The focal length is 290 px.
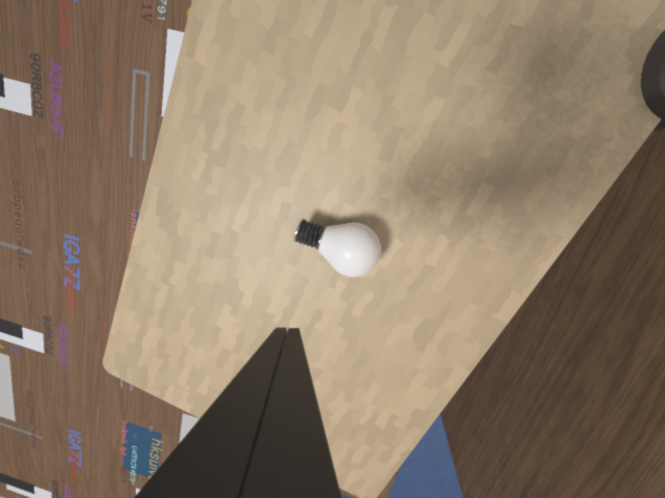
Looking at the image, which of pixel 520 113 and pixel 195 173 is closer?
pixel 520 113

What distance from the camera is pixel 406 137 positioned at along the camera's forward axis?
276mm

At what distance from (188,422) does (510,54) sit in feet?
1.87

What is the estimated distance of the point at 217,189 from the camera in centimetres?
31.6

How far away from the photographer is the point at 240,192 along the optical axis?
1.027ft

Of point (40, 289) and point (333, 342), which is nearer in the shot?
point (333, 342)

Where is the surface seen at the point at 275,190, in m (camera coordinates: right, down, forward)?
(-0.060, -0.062, 0.307)

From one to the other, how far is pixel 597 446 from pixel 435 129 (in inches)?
24.43

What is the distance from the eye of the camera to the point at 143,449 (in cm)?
44.1

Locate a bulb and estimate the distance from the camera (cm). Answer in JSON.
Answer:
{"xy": [342, 246], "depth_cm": 26.1}

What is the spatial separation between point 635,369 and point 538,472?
0.999 ft

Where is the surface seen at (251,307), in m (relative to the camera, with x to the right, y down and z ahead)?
(-0.096, 0.070, 0.348)

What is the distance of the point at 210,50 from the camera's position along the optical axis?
281 millimetres

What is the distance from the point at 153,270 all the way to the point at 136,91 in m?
0.20

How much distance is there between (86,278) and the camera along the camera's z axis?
374 millimetres

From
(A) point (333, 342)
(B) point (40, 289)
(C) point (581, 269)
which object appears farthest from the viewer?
(C) point (581, 269)

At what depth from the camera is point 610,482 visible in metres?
0.46

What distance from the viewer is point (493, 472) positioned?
74.1cm
